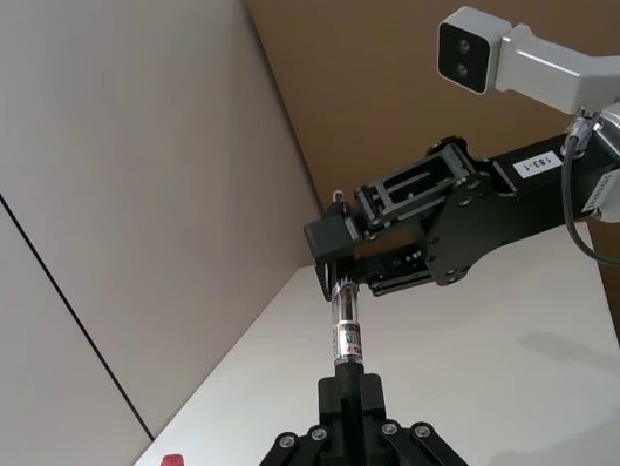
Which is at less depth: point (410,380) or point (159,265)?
point (410,380)
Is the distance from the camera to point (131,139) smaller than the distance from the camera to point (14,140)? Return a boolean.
false
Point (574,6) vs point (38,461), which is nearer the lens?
point (38,461)
